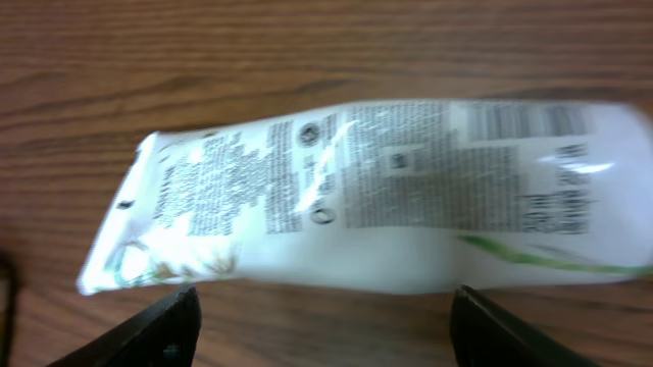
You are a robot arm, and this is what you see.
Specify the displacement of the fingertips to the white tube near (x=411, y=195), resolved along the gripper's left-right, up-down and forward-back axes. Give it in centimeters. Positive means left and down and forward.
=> -3.0, -2.0, 3.0
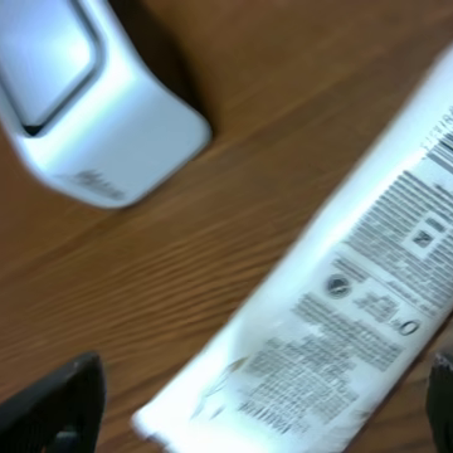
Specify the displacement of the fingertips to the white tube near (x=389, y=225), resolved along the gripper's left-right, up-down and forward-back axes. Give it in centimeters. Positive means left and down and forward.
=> -4.2, -1.3, 5.5
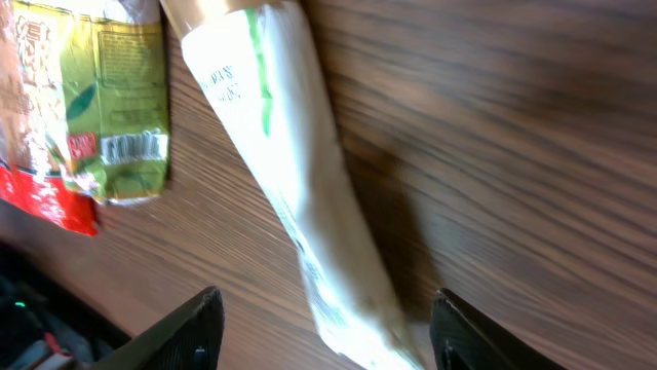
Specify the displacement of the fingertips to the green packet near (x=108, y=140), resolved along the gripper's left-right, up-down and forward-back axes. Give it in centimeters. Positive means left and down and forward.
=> 12.2, -1.6, 10.6
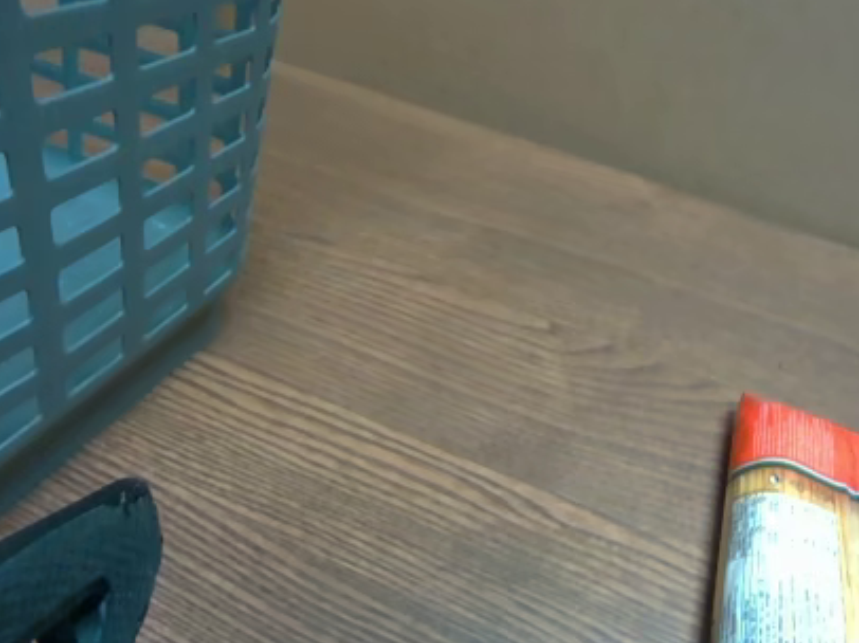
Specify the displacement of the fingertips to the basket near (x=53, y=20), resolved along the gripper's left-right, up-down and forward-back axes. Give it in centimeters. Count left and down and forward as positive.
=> 11.5, -5.5, 11.2
